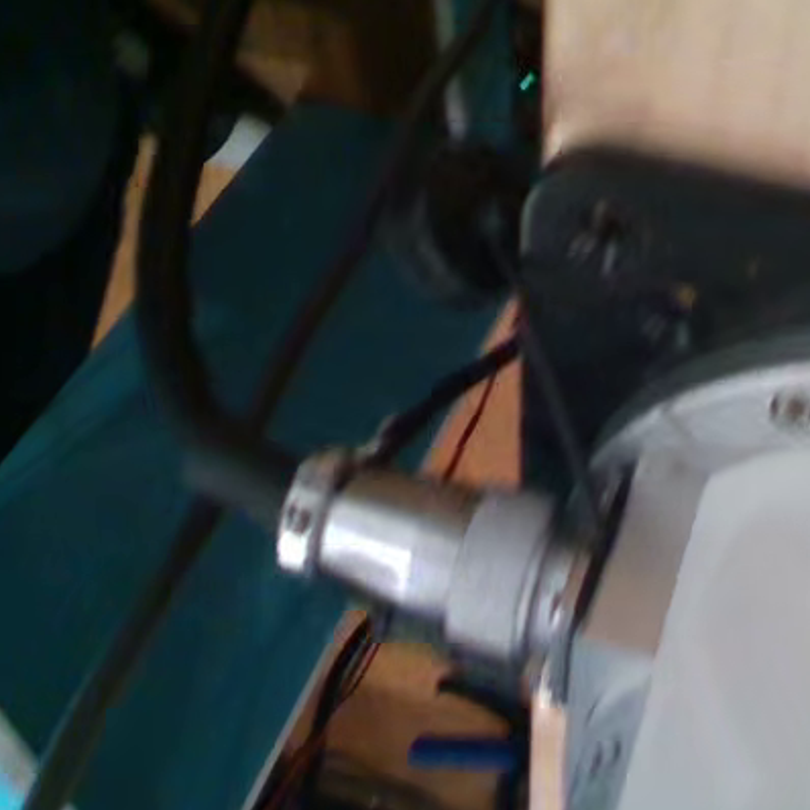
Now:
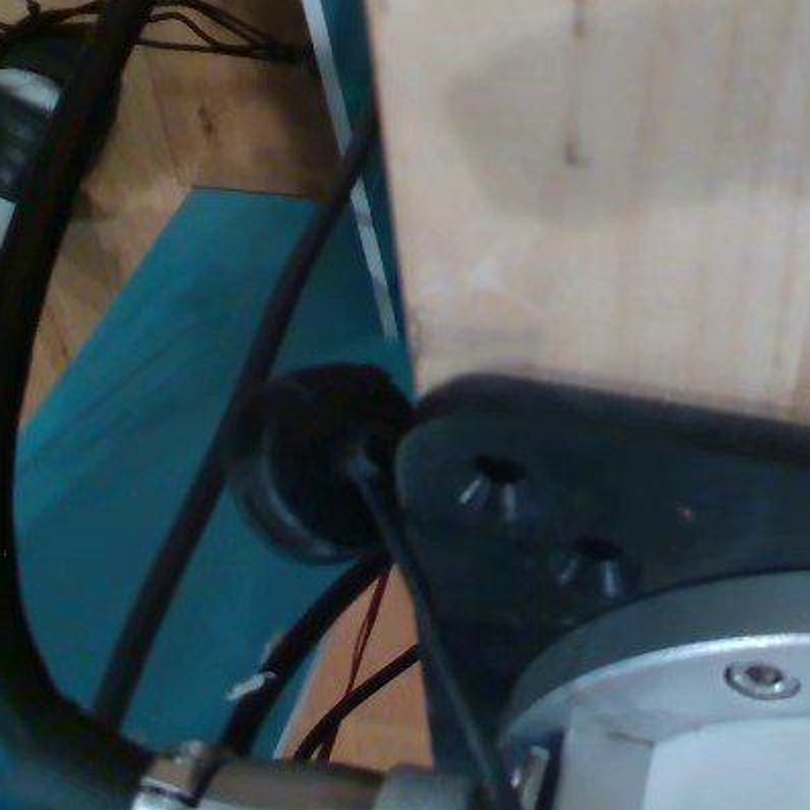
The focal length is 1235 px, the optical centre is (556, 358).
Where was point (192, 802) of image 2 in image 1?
[336, 489]
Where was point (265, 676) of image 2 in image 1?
[380, 446]
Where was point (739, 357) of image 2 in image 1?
out of view
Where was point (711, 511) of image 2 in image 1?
[775, 265]
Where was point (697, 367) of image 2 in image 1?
[775, 135]
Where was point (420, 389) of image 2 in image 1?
[549, 153]
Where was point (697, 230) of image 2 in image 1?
[785, 6]
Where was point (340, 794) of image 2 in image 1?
[450, 502]
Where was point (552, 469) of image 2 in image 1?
[649, 220]
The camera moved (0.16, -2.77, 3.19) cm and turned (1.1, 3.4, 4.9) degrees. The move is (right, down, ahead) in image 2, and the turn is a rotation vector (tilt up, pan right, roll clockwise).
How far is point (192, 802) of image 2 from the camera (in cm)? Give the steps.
Same point in image 1: (336, 489)
Lens distortion: small
Without the rotation = (336, 489) rotated by (-1.1, -3.4, -4.9) degrees = (272, 537)
Shift in y = 537 − 802 = -265 px
Pixels from centre = 537 − 358 = 179 px
Depth = (focal length × move down − pixels from centre × move ahead) / shift = (1235 × (-2.77) − 179 × 3.19) / (-265) = (-3420.95 − 571.01) / (-265) = -3991.96 / (-265) = 15.1 cm
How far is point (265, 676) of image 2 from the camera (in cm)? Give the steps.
Same point in image 1: (380, 446)
Lens distortion: small
Without the rotation = (380, 446) rotated by (-1.1, -3.4, -4.9) degrees = (314, 489)
Shift in y = 489 − 676 = -187 px
Pixels from centre = 489 − 358 = 131 px
Depth = (focal length × move down − pixels from centre × move ahead) / shift = (1235 × (-2.77) − 131 × 3.19) / (-187) = (-3420.95 − 417.89) / (-187) = -3838.84 / (-187) = 20.5 cm
